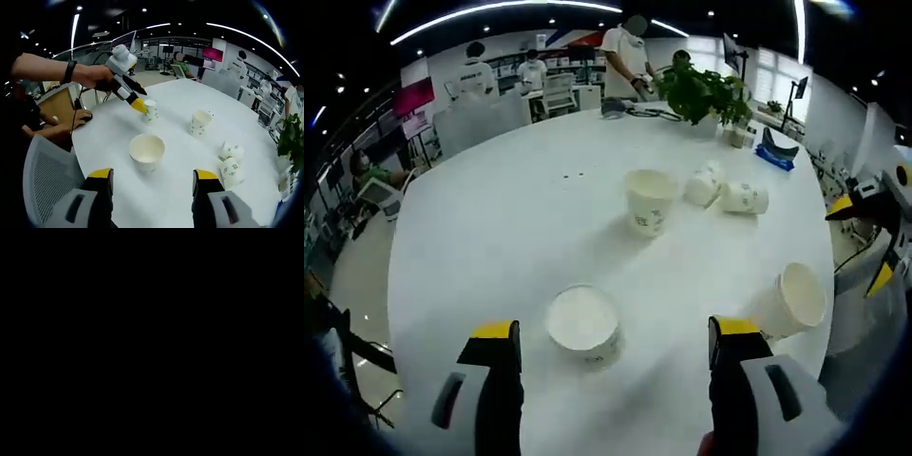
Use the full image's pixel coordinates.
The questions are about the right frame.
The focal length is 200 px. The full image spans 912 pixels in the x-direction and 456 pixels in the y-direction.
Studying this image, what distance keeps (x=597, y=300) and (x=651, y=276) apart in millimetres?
128

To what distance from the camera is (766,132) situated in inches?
22.14

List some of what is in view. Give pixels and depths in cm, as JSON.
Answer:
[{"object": "potted green plant", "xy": [699, 91], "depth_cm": 51.3}, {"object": "round white table", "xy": [494, 218], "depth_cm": 33.6}]

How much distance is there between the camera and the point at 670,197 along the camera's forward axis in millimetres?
244

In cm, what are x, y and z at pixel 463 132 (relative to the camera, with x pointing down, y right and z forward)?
(-41.2, -64.0, 60.8)

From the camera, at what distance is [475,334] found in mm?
77

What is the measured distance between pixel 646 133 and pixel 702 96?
0.821 feet

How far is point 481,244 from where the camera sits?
0.292 m

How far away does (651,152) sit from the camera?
1.744 feet

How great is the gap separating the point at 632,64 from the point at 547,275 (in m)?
1.534

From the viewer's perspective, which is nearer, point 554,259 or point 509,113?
point 554,259

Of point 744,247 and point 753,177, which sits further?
point 753,177

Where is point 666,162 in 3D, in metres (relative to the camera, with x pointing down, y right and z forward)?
(-0.174, 0.138, 0.493)

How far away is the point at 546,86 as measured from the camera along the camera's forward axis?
2.138 meters

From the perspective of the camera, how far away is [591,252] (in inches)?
11.16

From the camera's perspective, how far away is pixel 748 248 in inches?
11.23

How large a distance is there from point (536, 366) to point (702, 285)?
228mm

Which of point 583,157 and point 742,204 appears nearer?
point 742,204
